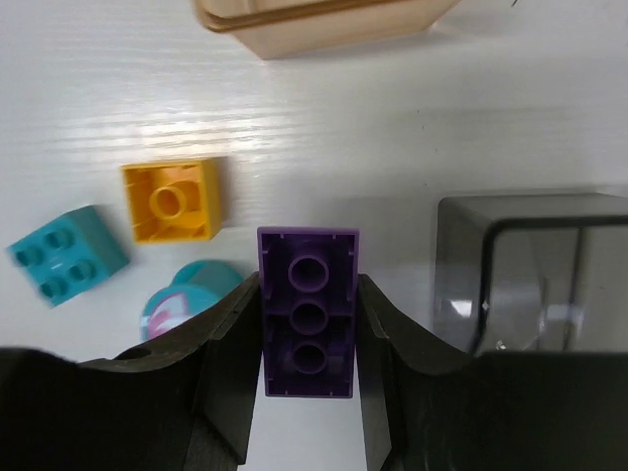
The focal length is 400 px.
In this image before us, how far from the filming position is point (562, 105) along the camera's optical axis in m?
0.163

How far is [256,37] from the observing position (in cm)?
11.7

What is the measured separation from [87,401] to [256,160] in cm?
13.9

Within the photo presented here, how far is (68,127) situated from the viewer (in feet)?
0.565

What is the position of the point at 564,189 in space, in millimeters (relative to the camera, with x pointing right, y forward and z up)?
(112, 172, 21)

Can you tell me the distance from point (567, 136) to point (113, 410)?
0.621 feet

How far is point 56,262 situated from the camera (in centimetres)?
16.7

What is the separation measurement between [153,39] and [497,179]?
0.157 meters

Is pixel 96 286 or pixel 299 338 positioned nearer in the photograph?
pixel 299 338

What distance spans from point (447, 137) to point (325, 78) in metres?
0.058

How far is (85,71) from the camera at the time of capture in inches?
6.54

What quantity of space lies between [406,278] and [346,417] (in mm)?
81

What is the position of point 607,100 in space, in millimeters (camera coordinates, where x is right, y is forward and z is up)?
(124, 162, 57)

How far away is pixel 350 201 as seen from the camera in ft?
0.579

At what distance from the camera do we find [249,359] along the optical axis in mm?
113

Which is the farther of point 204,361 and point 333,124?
point 333,124

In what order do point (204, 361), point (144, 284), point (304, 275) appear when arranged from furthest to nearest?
point (144, 284), point (304, 275), point (204, 361)

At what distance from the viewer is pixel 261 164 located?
0.570 feet

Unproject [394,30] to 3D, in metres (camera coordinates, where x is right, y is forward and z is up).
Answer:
(0.031, 0.151, 0.079)

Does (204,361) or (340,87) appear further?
(340,87)

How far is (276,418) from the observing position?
0.206 m

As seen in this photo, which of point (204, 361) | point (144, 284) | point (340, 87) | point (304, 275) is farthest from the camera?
point (144, 284)

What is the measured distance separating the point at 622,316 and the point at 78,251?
25.1 cm
